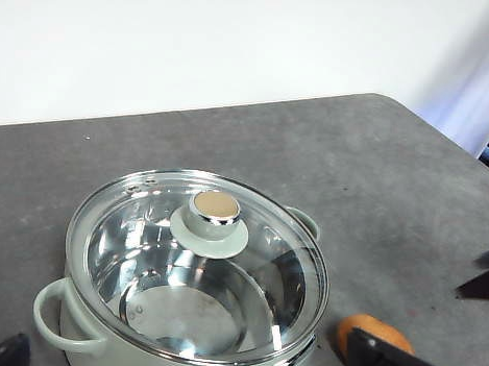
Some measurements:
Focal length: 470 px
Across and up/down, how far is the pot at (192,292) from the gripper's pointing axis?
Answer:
4 mm to the right / 164 mm down
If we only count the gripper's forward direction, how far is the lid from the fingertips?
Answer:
about 391 mm
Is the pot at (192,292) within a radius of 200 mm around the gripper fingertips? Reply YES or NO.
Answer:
NO
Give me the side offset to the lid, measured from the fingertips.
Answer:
11 mm to the right
